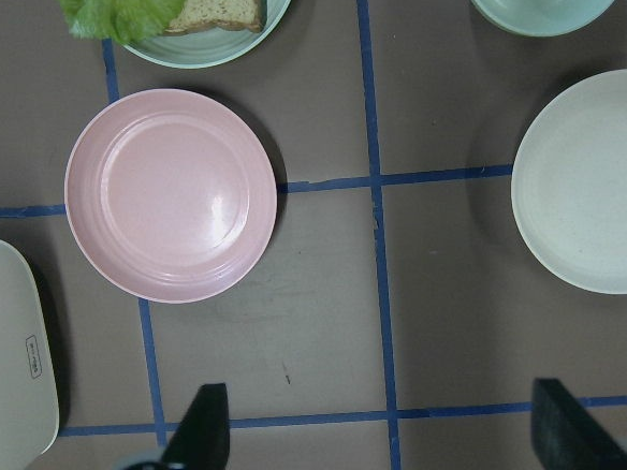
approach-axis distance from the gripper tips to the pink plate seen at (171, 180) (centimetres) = 32.8
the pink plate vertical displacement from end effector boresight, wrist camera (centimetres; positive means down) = -5.3
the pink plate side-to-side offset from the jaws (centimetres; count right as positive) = -17.6
